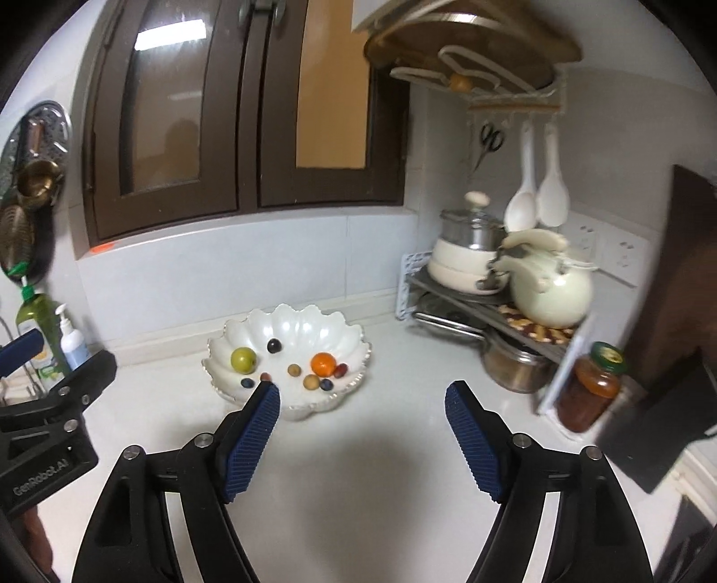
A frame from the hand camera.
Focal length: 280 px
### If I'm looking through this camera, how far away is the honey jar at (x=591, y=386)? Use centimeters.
30.6 centimeters

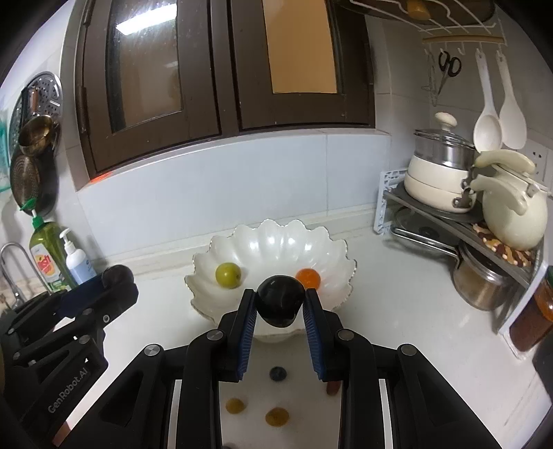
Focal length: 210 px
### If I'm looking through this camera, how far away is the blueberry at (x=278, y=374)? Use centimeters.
23.5 centimeters

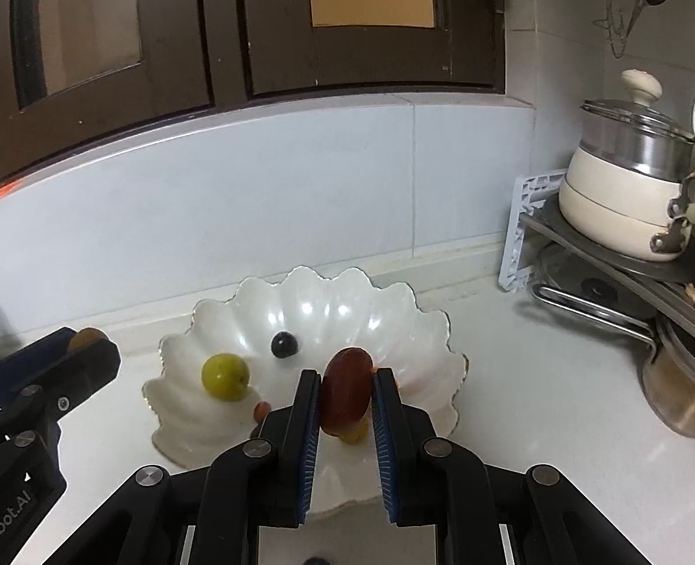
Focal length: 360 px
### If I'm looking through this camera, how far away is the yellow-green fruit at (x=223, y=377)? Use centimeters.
31.6 centimeters

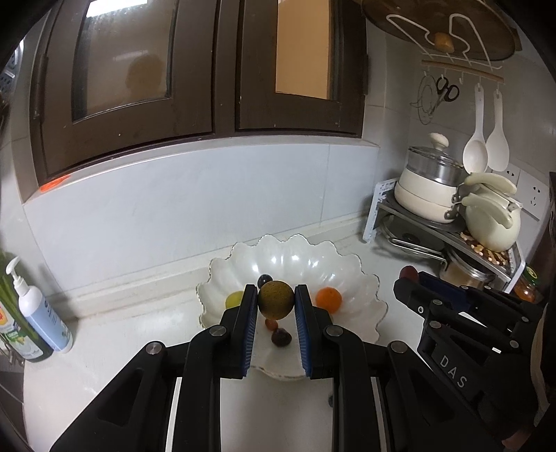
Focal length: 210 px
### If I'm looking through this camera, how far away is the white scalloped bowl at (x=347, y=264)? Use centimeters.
37.6 centimeters

